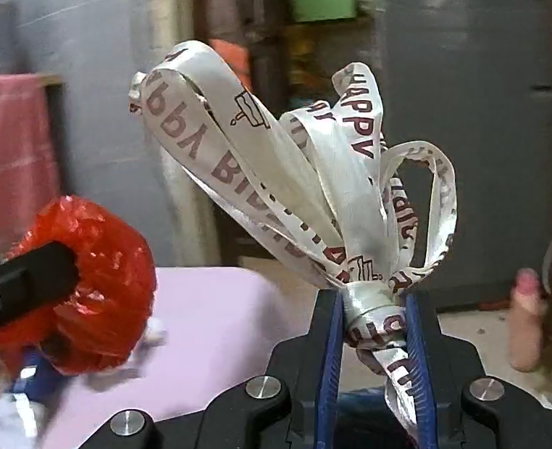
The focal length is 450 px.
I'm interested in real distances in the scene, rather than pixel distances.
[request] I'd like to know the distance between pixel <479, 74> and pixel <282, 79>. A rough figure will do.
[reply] Straight line: 72 cm.
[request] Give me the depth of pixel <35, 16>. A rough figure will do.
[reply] The camera is 72 cm from pixel <35, 16>.
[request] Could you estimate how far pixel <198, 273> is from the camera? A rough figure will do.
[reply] Maybe 46 cm.
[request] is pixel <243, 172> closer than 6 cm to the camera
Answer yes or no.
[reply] no
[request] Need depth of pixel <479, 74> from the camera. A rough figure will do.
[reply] Roughly 90 cm.
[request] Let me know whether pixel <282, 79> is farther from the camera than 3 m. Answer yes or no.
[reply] no
